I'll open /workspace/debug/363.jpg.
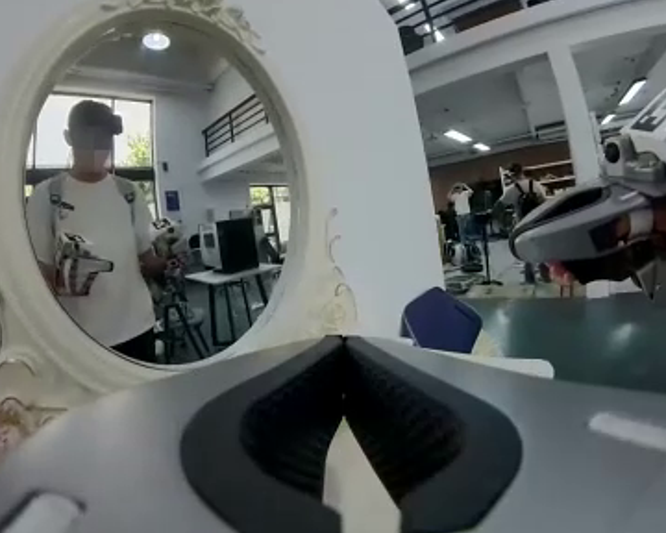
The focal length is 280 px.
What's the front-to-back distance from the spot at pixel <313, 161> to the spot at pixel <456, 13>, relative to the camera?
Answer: around 177.0 centimeters
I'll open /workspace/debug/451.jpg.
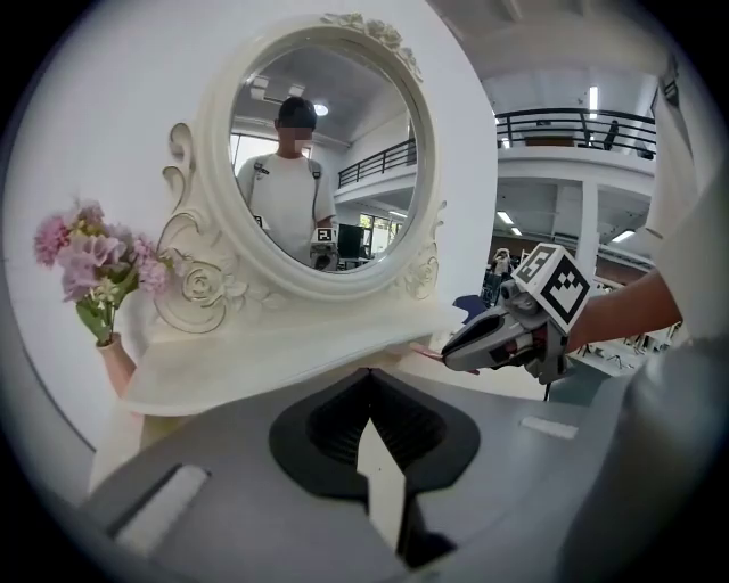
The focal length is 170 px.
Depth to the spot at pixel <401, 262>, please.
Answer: around 41.9 centimeters
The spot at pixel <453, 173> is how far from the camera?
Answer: around 46.7 centimeters
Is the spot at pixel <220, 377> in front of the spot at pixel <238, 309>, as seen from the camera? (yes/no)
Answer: yes
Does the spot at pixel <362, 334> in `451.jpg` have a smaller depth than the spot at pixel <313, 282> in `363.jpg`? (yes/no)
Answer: yes
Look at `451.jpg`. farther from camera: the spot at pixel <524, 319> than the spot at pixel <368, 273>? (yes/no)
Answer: no
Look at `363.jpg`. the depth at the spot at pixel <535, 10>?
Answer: around 155.7 centimeters
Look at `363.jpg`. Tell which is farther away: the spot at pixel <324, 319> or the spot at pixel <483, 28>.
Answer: the spot at pixel <483, 28>
